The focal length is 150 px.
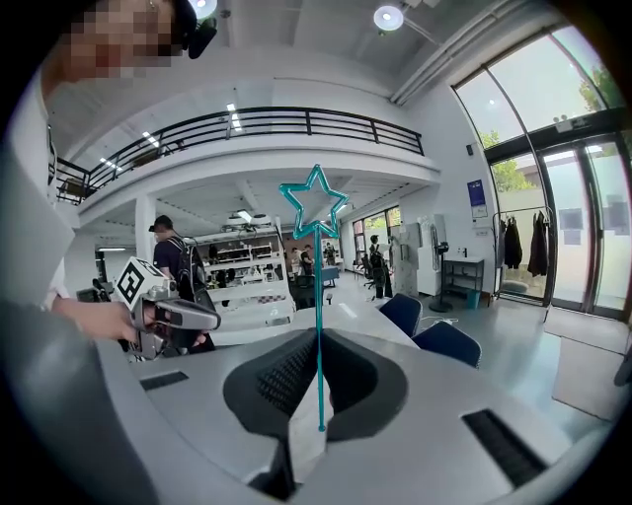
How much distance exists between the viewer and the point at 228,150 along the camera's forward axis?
5.272 feet

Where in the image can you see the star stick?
[318, 295]

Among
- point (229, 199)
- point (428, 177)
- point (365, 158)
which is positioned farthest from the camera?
point (229, 199)

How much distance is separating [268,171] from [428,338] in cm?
244.6

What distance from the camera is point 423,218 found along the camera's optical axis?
3003 millimetres

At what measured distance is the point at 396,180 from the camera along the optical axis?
2.573 m

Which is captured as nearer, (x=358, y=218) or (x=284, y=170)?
(x=284, y=170)

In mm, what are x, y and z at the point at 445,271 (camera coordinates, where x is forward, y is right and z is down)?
(2700, 2770, 376)

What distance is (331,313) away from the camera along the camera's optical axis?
118.2 cm

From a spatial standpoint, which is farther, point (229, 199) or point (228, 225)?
point (229, 199)

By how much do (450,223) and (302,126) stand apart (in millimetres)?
3504

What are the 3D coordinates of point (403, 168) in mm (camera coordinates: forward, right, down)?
(2369, 1577, -1632)

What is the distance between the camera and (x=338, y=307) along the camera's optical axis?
1.296 metres

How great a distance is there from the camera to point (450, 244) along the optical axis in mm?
2621

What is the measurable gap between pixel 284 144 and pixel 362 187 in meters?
2.519

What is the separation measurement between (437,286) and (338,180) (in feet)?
10.379

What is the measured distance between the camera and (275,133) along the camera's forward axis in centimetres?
201.6

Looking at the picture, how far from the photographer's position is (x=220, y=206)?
11.181ft
